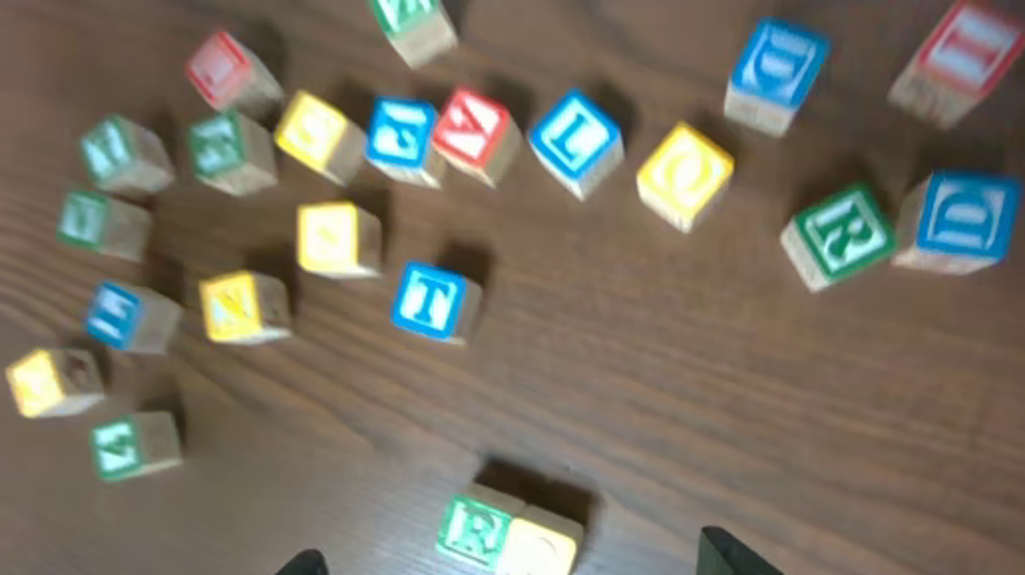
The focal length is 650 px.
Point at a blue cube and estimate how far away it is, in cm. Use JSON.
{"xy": [578, 148], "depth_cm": 28.4}
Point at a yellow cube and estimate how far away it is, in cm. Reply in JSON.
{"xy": [685, 176], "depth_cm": 27.2}
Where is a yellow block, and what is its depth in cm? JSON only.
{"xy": [313, 126], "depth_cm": 31.8}
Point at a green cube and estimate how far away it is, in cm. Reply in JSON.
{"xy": [840, 237], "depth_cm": 25.6}
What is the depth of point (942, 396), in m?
0.27
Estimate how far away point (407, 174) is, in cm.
32.0
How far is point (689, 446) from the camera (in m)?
0.30
